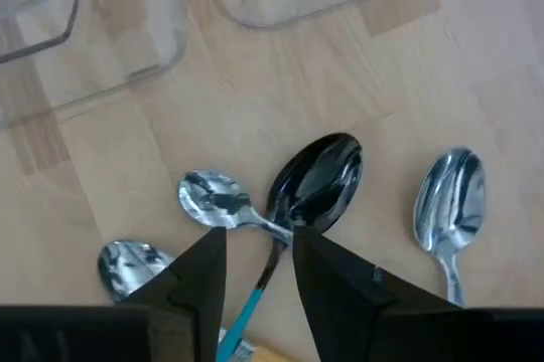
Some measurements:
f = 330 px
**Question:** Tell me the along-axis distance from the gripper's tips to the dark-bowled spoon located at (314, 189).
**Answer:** 2.2 in

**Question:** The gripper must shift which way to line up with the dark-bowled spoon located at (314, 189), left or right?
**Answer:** Right

